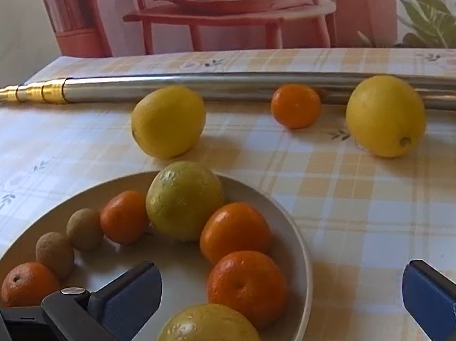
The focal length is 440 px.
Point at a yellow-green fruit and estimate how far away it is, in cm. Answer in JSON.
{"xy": [167, 121], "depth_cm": 32.1}
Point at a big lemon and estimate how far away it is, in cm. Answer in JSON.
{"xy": [385, 116], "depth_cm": 27.7}
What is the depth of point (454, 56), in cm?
44.0
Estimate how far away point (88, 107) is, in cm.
45.1
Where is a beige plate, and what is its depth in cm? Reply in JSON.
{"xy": [183, 268], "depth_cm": 24.5}
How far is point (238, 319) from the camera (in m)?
0.17
